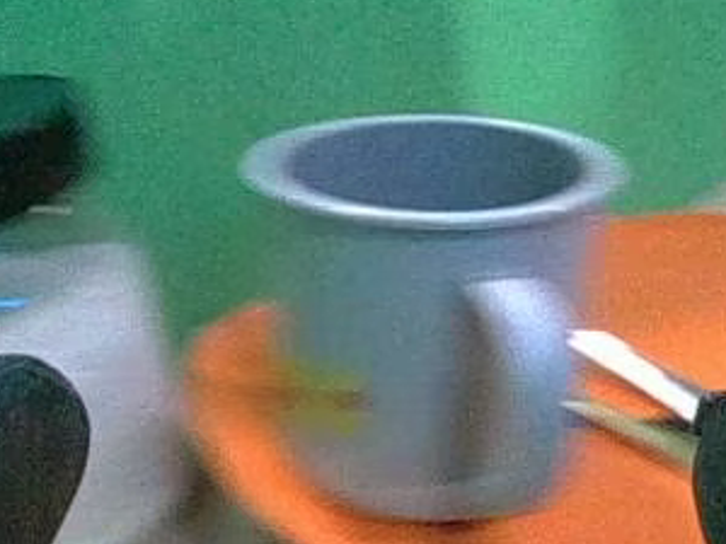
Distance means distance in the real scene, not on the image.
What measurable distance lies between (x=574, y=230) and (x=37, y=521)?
146mm

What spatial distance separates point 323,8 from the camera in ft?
1.297

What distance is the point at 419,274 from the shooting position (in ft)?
0.628

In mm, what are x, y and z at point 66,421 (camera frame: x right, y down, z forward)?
(-30, 15, 97)

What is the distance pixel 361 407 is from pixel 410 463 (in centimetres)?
1.6

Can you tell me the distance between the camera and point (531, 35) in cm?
44.3

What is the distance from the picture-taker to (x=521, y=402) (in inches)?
7.98

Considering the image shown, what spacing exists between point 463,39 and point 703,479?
0.350m

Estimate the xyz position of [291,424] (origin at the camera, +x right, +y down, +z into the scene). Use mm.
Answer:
(-16, 35, 223)

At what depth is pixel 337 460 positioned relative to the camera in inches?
8.34

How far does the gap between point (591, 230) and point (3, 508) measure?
162 millimetres

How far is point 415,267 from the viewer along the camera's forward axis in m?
0.191

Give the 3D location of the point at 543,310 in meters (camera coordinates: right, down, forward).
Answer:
(0.036, 0.008, 0.202)

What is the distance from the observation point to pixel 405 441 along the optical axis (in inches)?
7.98

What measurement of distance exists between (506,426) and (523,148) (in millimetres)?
76

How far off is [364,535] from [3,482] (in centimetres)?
14.2

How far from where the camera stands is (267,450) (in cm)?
23.8

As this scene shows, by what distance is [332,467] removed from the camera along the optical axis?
0.701ft
